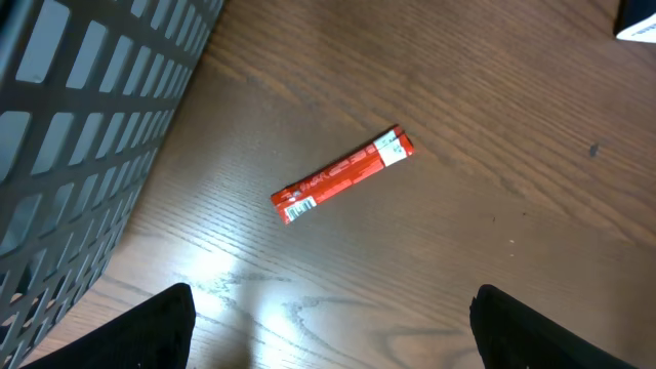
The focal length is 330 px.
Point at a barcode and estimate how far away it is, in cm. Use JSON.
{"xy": [305, 204], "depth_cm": 35.7}
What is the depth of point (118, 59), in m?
0.15
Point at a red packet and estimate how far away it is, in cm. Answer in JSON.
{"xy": [391, 148], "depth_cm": 35.4}
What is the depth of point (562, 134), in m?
0.38
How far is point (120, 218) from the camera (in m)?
0.28
